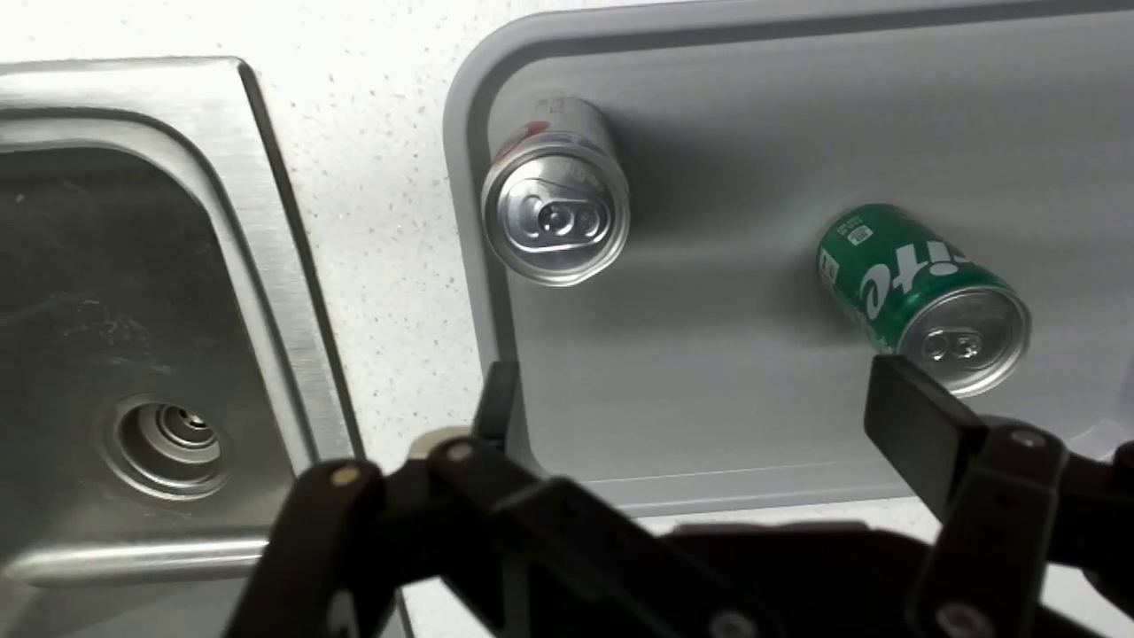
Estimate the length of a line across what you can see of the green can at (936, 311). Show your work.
Actual size ≈ 10.8 cm
Edges: (824, 234), (1015, 366)
Apparent size = √((1015 − 824)² + (366 − 234)²) = 232 px
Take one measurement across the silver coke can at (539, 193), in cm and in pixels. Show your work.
Actual size ≈ 5.3 cm
Edges: (482, 198), (627, 186)
Apparent size = √((627 − 482)² + (198 − 186)²) = 145 px
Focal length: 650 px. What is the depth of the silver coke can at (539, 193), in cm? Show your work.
Distance = focal length × actual size / apparent size = 650 × 5.3 / 145 = 23.8 cm
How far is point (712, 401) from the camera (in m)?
0.405
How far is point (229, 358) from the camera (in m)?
0.530
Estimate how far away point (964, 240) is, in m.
0.360
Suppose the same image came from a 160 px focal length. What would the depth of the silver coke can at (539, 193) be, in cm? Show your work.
Distance = focal length × actual size / apparent size = 160 × 5.3 / 145 = 5.8 cm
